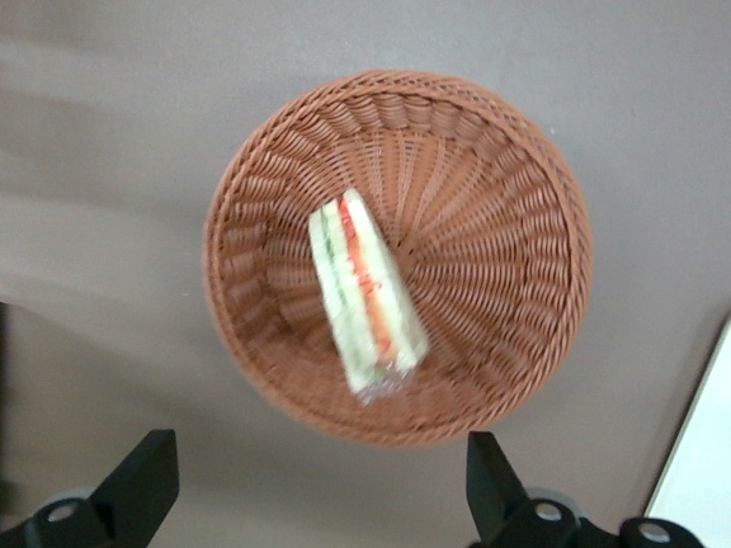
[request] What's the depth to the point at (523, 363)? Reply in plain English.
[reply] 394mm.
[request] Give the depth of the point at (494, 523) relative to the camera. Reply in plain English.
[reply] Depth: 116mm.
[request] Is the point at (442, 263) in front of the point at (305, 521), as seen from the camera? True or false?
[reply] true
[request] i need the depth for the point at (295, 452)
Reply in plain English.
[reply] I'd say 484mm.
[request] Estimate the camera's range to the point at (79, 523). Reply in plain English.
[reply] About 101mm.
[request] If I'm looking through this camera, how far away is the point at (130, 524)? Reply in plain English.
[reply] I'd estimate 117mm.
